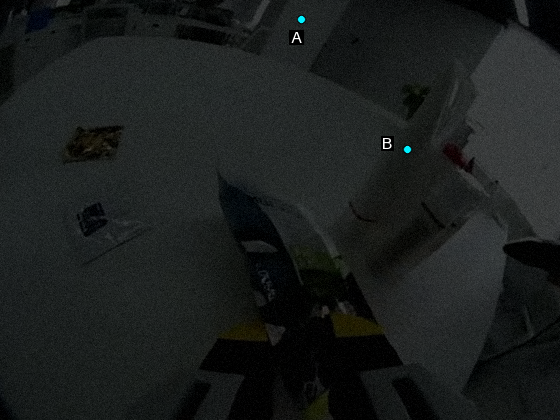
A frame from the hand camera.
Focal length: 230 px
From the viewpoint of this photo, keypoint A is 77.3 inches away.
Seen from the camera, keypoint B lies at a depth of 5.7 inches.
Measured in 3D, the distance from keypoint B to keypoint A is 112.1 inches.
